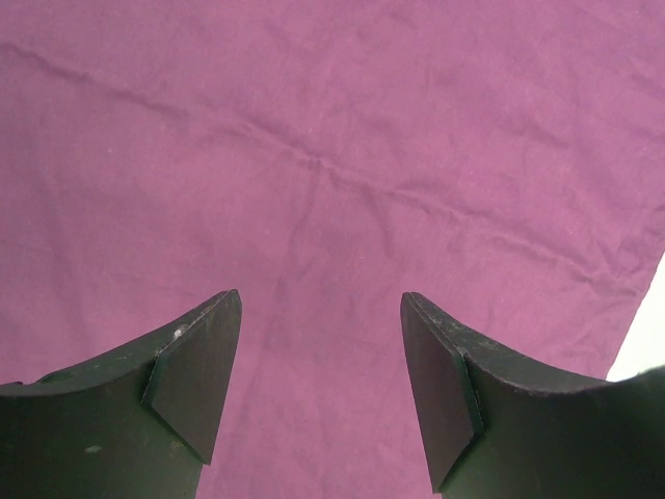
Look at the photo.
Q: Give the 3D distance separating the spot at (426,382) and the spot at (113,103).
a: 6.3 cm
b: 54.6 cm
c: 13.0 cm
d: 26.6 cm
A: d
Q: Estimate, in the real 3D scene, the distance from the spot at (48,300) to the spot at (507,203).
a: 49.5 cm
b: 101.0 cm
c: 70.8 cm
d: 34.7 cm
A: d
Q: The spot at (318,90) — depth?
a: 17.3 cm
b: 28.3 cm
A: b
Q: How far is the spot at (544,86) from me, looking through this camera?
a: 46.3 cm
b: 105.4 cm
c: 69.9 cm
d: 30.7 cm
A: d
